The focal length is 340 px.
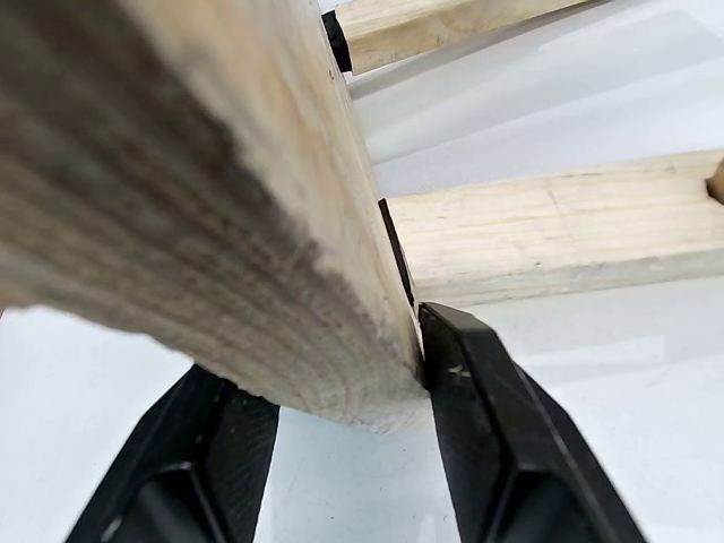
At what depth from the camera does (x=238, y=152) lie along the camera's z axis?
11.3 centimetres

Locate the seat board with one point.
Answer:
(203, 194)
